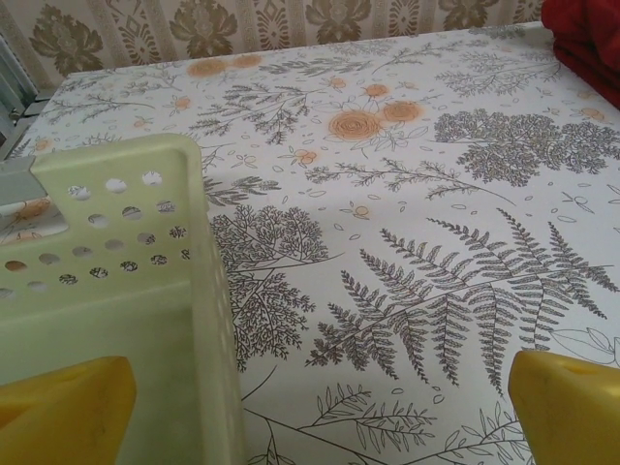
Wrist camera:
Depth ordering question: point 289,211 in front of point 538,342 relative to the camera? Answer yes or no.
no
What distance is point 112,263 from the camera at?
roughly 7.0 inches
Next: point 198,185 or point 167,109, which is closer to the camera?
point 198,185
